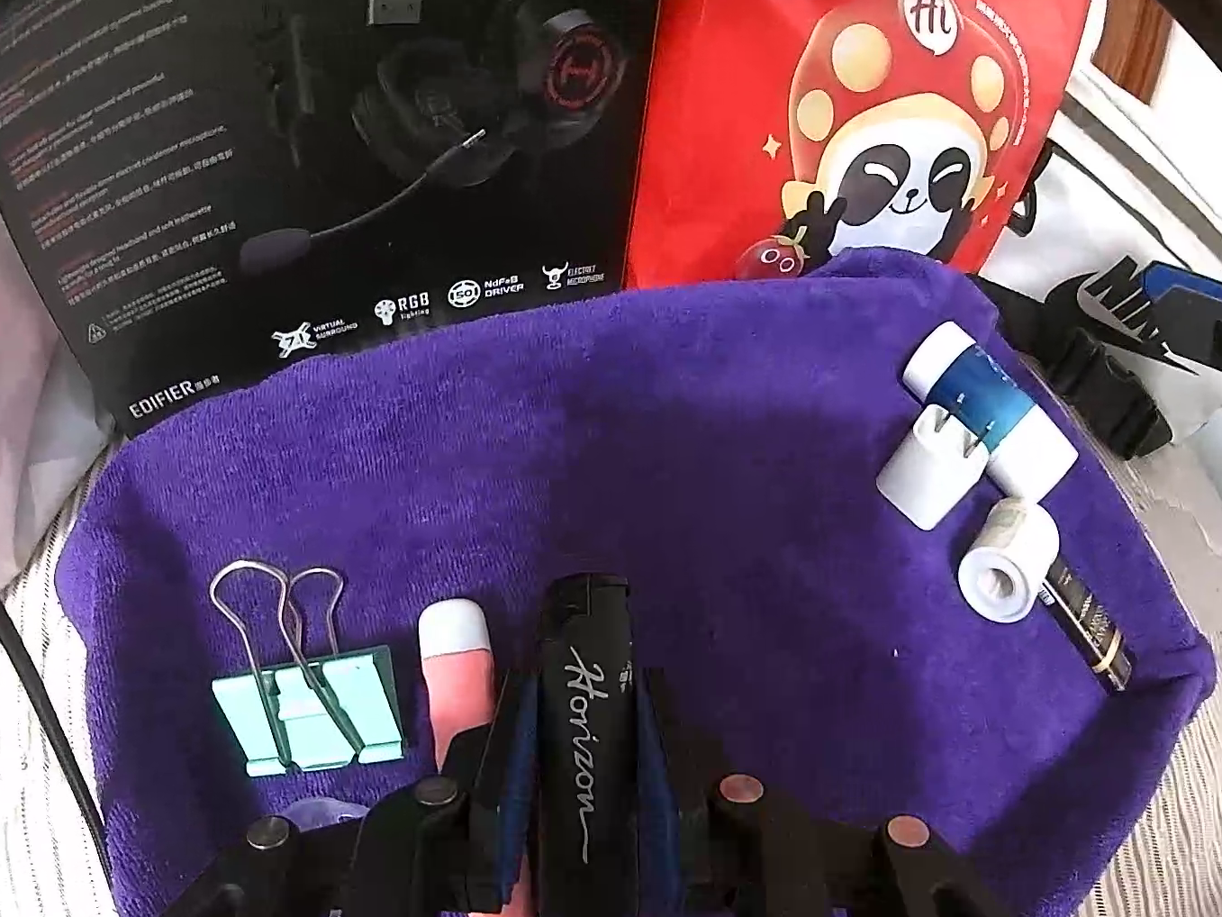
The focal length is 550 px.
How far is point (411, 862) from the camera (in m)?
0.062
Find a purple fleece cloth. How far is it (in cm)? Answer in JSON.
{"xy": [695, 444], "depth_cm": 16.5}
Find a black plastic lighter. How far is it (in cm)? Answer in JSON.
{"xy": [585, 640], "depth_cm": 12.1}
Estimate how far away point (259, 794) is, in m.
0.107
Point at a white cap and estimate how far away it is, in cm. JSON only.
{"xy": [450, 627], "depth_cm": 12.2}
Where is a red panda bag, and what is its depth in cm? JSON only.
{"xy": [875, 119], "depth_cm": 13.7}
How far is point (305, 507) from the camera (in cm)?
13.8
